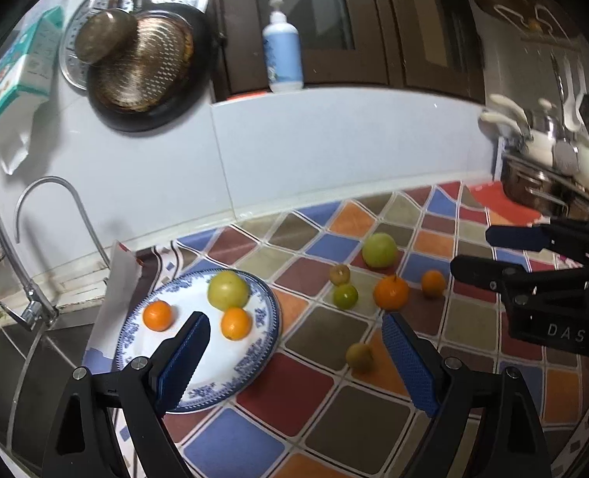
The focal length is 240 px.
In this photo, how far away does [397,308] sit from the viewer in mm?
243

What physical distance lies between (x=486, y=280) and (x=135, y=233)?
49.7 cm

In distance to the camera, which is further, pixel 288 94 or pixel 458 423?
pixel 288 94

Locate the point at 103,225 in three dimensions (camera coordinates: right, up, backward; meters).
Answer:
(-0.368, 0.030, -0.354)

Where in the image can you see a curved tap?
[78, 200]

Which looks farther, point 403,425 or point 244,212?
point 244,212

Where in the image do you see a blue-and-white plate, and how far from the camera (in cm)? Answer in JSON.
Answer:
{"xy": [256, 347], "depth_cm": 22.3}

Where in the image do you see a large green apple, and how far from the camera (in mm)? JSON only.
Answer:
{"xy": [379, 250], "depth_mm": 304}

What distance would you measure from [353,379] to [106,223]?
0.47 metres

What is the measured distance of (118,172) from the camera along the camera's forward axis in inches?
12.69

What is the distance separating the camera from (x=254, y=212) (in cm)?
42.3

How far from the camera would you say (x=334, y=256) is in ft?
1.18

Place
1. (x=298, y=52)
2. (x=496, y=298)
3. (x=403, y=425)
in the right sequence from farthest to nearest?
1. (x=298, y=52)
2. (x=496, y=298)
3. (x=403, y=425)

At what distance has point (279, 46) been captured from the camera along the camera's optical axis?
0.30 m

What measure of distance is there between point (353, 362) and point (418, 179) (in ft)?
1.43

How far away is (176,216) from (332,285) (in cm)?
29.4

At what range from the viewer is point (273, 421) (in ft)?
0.53

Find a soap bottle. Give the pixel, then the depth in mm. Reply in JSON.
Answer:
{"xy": [282, 52], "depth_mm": 306}

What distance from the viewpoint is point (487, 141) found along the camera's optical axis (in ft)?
1.55

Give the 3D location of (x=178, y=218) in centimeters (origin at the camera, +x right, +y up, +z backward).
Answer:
(-20.8, 3.9, -39.4)

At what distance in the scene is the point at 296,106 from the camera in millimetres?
353

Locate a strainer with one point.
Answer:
[143,67]
